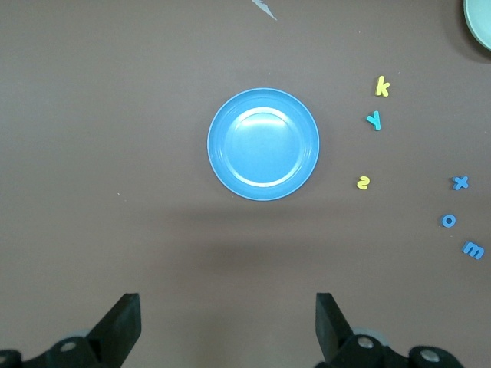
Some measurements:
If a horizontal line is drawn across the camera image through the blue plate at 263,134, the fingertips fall below it.
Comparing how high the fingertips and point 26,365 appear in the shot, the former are higher.
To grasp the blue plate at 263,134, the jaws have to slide right.
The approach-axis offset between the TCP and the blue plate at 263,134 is 0.39 m.
